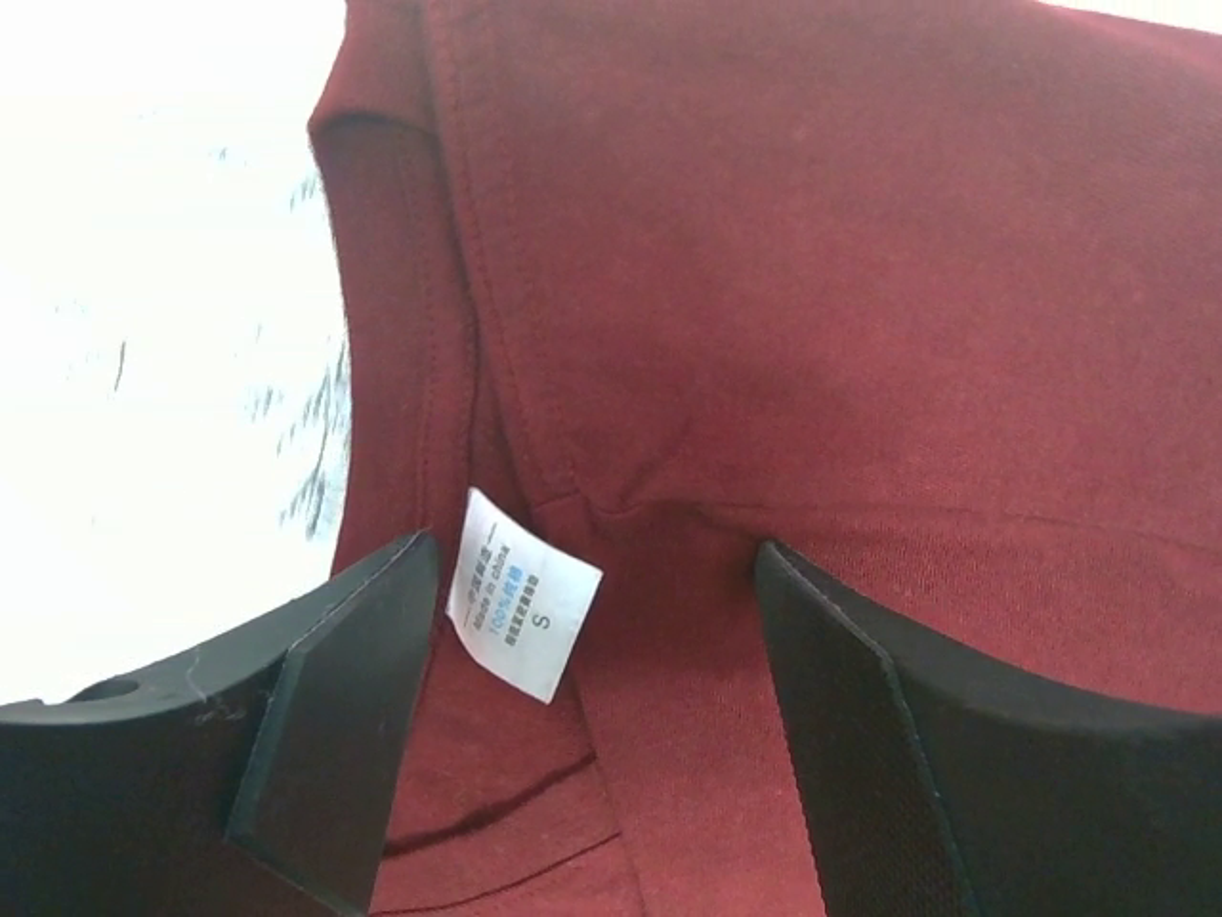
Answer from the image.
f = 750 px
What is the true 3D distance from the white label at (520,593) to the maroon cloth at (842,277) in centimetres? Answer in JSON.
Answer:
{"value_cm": 8.4}
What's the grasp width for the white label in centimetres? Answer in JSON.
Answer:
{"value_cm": 2.7}
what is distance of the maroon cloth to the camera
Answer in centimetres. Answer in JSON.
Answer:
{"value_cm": 13.4}
